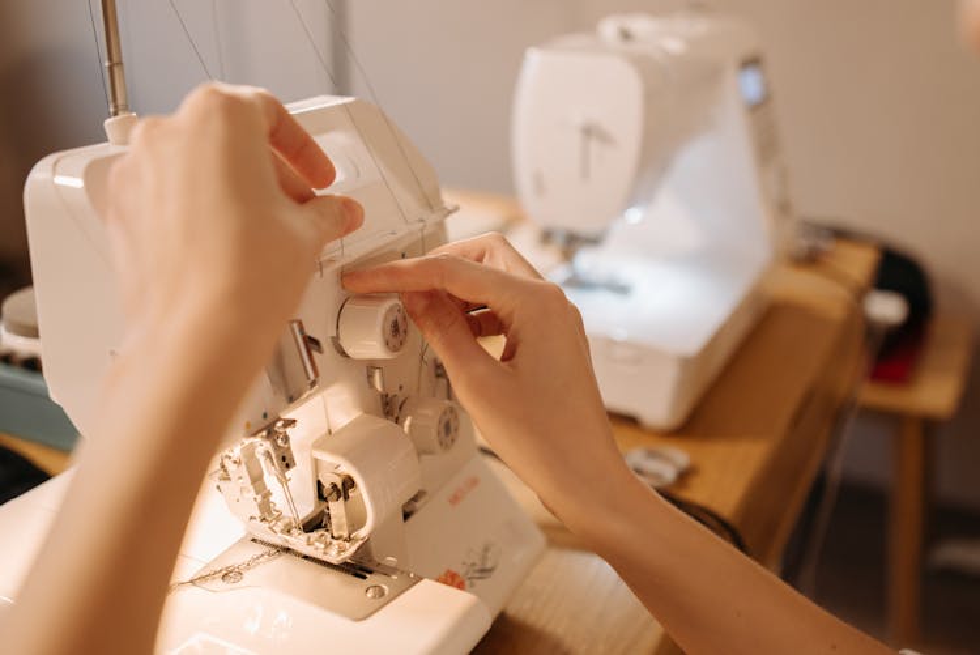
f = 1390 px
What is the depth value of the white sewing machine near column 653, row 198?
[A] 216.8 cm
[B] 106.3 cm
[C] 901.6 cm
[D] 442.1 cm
B

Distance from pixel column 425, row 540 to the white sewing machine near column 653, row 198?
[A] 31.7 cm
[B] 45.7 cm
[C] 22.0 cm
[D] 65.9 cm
B

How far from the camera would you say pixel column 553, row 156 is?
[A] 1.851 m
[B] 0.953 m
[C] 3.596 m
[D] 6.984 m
B

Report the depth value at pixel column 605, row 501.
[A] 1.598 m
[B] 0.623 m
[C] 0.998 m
B

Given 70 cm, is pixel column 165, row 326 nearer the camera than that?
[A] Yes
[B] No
A

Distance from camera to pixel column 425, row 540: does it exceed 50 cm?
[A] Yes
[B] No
A

